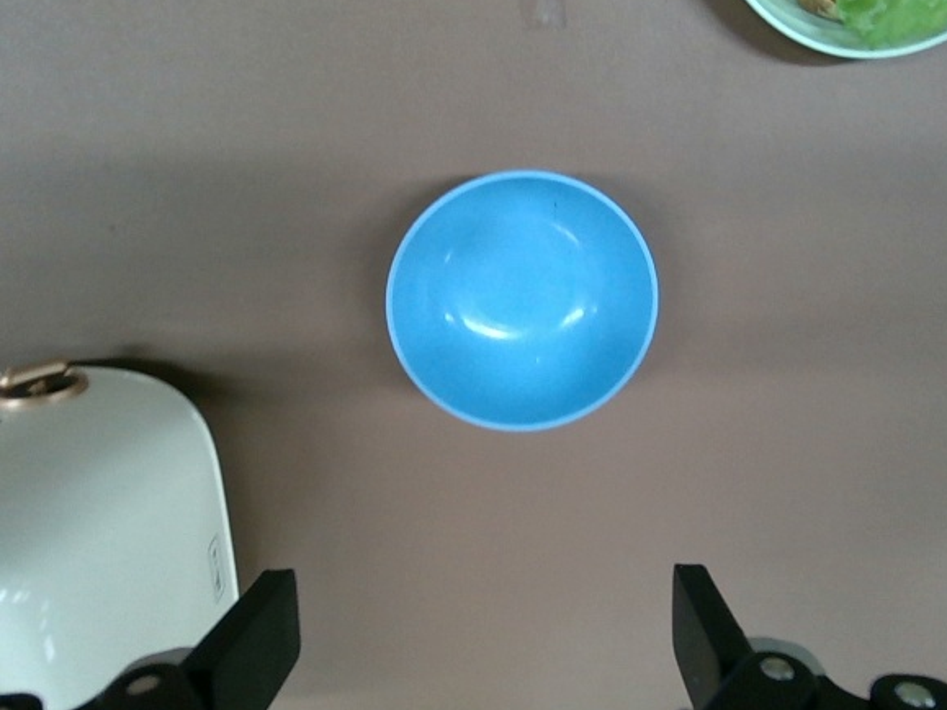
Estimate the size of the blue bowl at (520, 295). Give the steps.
Real size ~ 13.4 cm
Edge pixels: (386, 300), (656, 300)
Apparent size = 656 - 386 = 270 px
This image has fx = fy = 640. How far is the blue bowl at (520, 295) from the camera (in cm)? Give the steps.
Depth = focal length * real size / apparent size = 640 * 13.4 / 270 = 31.8 cm
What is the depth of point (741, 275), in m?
0.377
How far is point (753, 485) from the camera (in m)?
0.432
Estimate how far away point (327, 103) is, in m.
0.323
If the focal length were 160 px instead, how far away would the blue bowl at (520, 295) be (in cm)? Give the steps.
Depth = focal length * real size / apparent size = 160 * 13.4 / 270 = 7.9 cm
